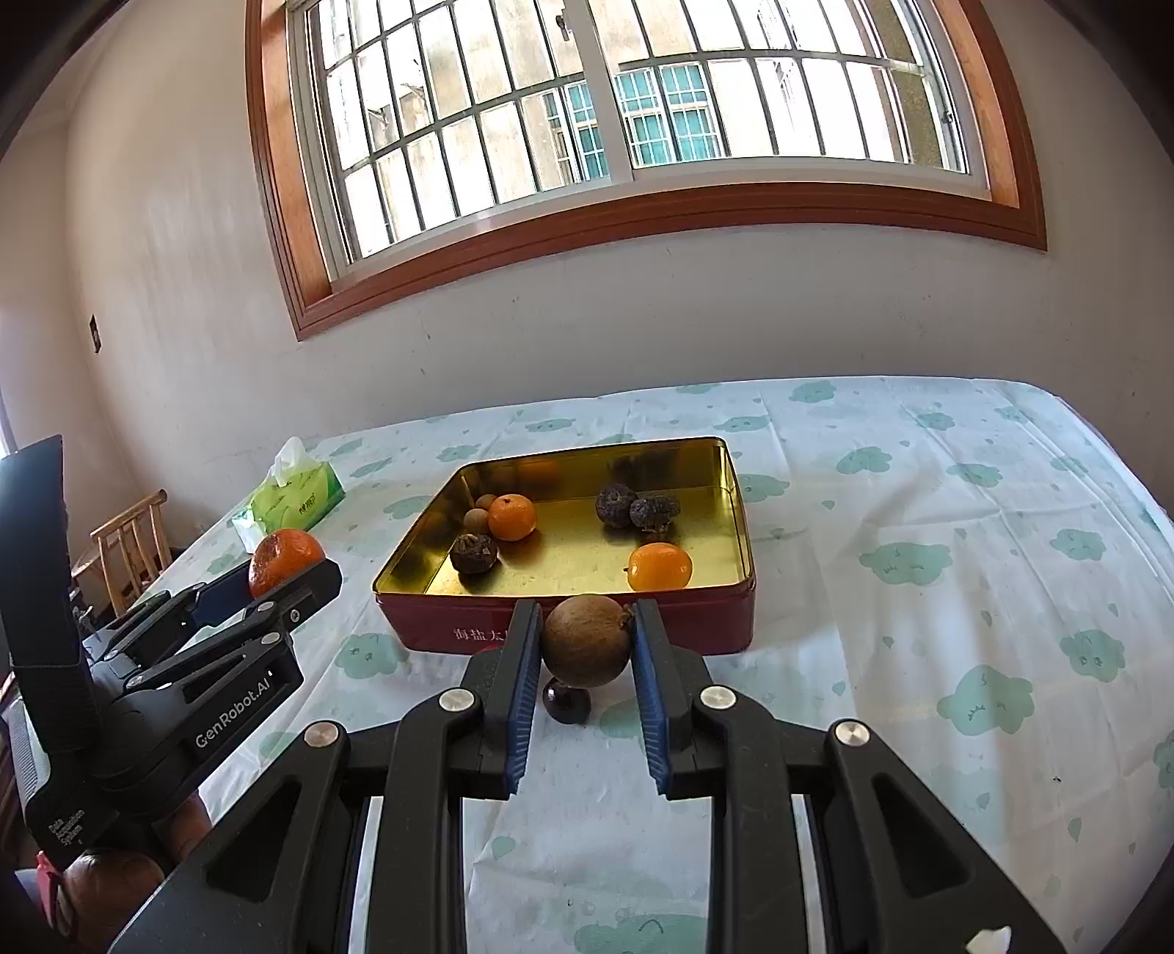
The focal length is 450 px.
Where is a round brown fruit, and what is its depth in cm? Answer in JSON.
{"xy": [585, 634], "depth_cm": 11.1}
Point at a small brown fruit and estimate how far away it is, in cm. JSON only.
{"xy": [475, 521], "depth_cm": 38.3}
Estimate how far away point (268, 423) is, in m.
1.048
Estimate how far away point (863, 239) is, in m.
0.513
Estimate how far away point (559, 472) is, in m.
0.402
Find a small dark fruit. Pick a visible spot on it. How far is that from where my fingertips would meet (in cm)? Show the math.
Where the fingertips would meet: pixel (588, 624), depth ≈ 12.9 cm
Small dark fruit: pixel (613, 501), depth ≈ 36.1 cm
Forward = object depth - fingertip depth = 36.1 - 12.9 = 23.2 cm
Right of the fingertips ≈ 2.2 cm
Down from the fingertips ≈ -3.5 cm
Distance = √(forward² + right² + down²) = √(23.2² + 2.2² + (-3.5)²) = 23.6 cm
